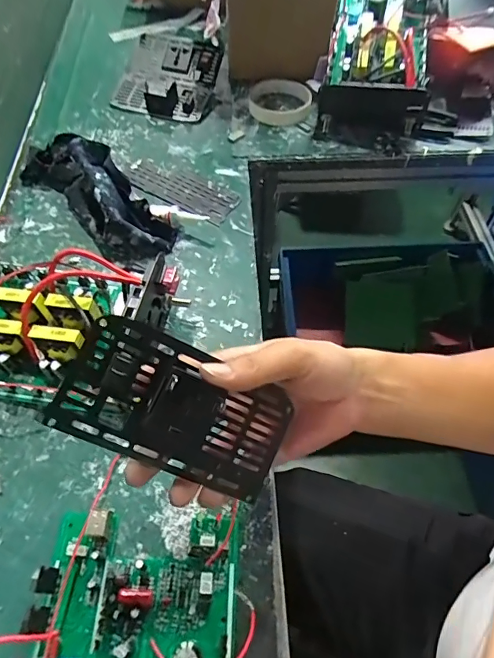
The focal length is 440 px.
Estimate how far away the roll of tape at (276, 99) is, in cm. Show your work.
Endpoints: (247, 101), (311, 101)
True size: about 8.8 cm
Size in pixels = 311 - 247 = 64 px
Depth = focal length * true size / size in pixels = 440 * 8.8 / 64 = 60.5 cm
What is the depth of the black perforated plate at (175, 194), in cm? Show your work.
Endpoints: (128, 166), (231, 212)
True size: about 13.3 cm
Size in pixels = sqrt((231 - 128)^2 + (212 - 166)^2) = 113 px
Depth = focal length * true size / size in pixels = 440 * 13.3 / 113 = 51.8 cm
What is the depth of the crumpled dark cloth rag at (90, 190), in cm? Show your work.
Endpoints: (47, 144), (168, 253)
True size: about 17.9 cm
Size in pixels = sqrt((168 - 47)^2 + (253 - 144)^2) = 163 px
Depth = focal length * true size / size in pixels = 440 * 17.9 / 163 = 48.3 cm
